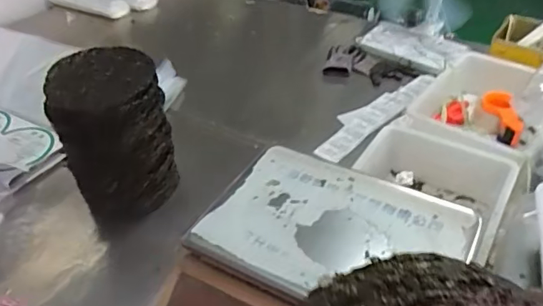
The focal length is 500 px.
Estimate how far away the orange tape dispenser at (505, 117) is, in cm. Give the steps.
Opposite edges: (488, 91), (516, 145)
Actual span ≈ 14.9 cm
Apparent span = sqrt((516 - 488)^2 + (145 - 91)^2) = 61 px
Depth = focal length * actual span / apparent span = 500 * 14.9 / 61 = 122.1 cm
